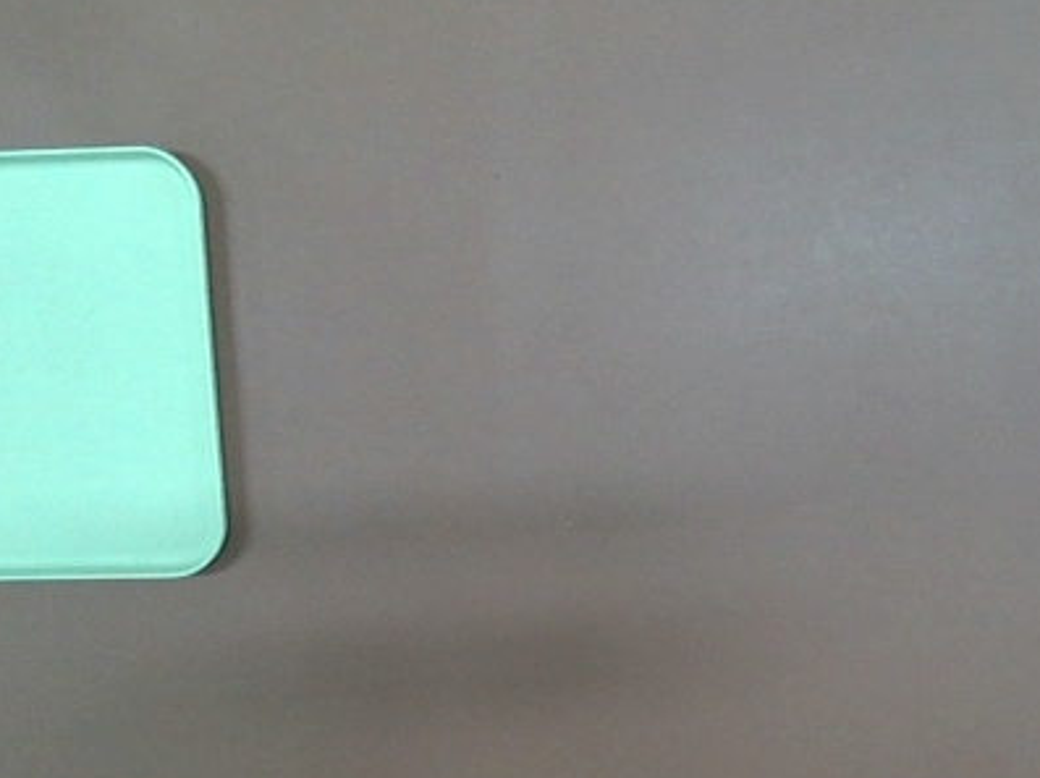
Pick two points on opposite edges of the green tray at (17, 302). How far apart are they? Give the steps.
True span ≈ 26.5 cm
Opposite edges: (16, 152), (24, 576)
Apparent span = √((24 − 16)² + (576 − 152)²) = 424 px
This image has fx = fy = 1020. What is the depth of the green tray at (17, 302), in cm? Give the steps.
Distance from the camera = focal length × true span ÷ apparent span = 1020 × 26.5 ÷ 424 = 63.8 cm
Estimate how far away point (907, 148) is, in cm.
59.8
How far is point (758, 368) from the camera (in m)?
0.62
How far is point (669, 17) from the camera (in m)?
0.59
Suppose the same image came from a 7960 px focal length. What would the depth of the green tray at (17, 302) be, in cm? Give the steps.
Distance from the camera = focal length × true span ÷ apparent span = 7960 × 26.5 ÷ 424 = 497.5 cm
